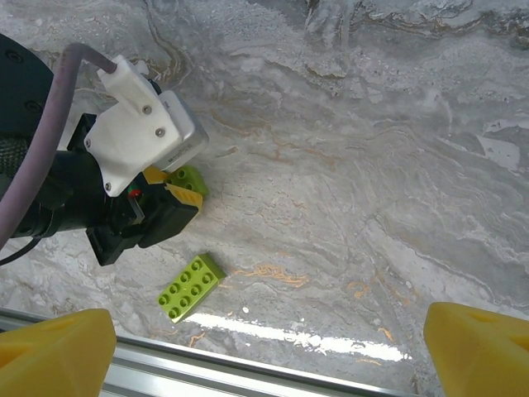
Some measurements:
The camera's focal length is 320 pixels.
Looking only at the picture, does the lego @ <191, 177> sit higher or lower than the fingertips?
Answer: higher
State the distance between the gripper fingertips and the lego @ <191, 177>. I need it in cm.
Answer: 23.4 centimeters
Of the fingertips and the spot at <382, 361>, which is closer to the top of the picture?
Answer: the fingertips
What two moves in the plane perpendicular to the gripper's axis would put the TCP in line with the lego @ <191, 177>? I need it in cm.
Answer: left 7.1 centimeters and down 4.1 centimeters
